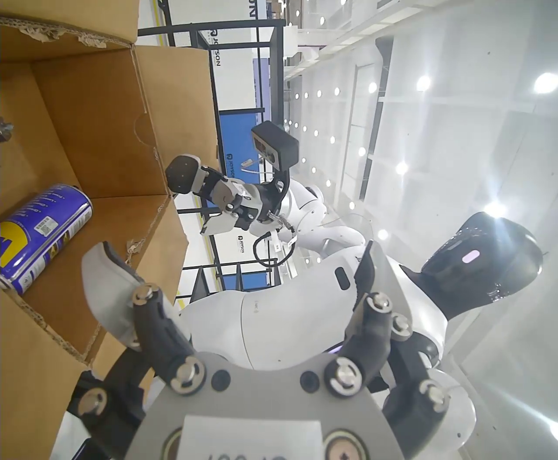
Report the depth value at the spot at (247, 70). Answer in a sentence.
The depth at the spot at (247, 70) is 8.2 ft.

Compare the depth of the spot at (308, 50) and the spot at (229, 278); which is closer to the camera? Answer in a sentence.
The nearer to the camera, of the spot at (308, 50) and the spot at (229, 278), is the spot at (229, 278).

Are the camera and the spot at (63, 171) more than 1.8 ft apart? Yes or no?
No.

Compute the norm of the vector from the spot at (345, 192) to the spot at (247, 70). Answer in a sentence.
The direct distance between the spot at (345, 192) and the spot at (247, 70) works out to 14.7 ft.

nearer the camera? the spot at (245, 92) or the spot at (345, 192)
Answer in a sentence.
The spot at (245, 92) and the spot at (345, 192) differ in depth, and the closer of them is the spot at (245, 92).

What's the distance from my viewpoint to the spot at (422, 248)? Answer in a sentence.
The spot at (422, 248) has a depth from the camera of 14.2 ft.

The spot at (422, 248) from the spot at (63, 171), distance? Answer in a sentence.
The vector from the spot at (422, 248) to the spot at (63, 171) has a length of 17.9 ft.

